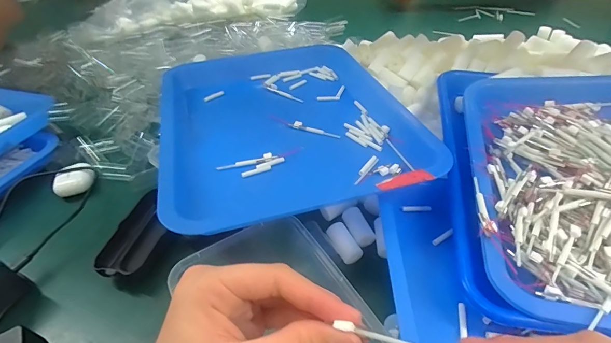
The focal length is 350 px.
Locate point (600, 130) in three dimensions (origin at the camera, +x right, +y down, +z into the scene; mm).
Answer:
(270, -37, 317)

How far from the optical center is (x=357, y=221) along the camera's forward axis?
367 millimetres

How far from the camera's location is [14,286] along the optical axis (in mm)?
322

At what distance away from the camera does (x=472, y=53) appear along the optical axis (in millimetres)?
484

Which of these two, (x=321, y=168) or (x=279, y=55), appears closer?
(x=321, y=168)

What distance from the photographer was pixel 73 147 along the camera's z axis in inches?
19.54

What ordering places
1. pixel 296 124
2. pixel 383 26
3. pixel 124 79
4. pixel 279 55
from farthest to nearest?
pixel 383 26 > pixel 124 79 > pixel 279 55 > pixel 296 124

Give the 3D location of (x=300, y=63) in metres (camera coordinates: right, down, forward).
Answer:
(-0.008, -0.166, 0.536)

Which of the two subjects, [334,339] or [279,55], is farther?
[279,55]

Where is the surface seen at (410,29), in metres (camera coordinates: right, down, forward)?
(0.316, -0.428, 1.044)

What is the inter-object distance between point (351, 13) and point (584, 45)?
636 millimetres

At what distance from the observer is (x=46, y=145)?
1.574ft

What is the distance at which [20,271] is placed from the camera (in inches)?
13.42

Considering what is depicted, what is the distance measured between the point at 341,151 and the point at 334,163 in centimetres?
2.2

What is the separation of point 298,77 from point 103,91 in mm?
365

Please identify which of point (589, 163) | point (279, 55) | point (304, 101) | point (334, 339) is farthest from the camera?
point (279, 55)

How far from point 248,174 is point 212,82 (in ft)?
0.69

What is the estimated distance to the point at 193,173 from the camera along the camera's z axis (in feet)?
1.08

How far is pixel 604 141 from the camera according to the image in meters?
0.31

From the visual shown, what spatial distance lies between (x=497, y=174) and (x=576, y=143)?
8.4 cm

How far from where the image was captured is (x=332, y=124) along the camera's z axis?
0.41m

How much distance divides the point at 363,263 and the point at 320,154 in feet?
0.39

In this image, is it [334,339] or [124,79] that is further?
[124,79]
